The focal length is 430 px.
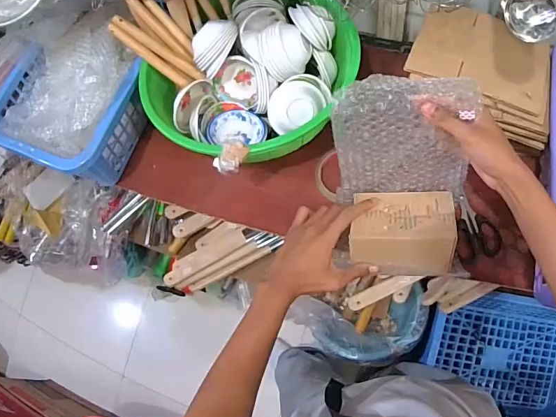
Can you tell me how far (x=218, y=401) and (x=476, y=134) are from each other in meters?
0.394

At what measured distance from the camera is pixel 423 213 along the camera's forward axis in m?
0.524

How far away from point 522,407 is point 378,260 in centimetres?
77.7

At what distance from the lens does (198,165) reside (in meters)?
0.724

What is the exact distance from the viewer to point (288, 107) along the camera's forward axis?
0.605 m

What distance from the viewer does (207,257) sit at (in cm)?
105.6

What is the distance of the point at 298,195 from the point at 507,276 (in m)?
0.358

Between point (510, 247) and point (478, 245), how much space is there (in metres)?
0.058

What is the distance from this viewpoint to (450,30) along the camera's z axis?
575 mm

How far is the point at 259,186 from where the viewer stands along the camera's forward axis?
709 mm

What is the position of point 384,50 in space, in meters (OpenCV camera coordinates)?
(0.205, -0.309, 0.782)

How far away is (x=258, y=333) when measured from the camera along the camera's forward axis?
0.471 m

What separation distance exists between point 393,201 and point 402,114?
0.422 ft

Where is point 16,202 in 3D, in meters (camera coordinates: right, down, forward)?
(-0.767, 0.005, 1.089)

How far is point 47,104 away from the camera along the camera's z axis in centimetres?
65.6

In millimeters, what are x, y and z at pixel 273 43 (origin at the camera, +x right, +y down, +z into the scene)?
(-10, -239, 593)

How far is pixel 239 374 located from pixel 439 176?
343mm

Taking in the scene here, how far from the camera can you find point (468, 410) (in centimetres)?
43.4
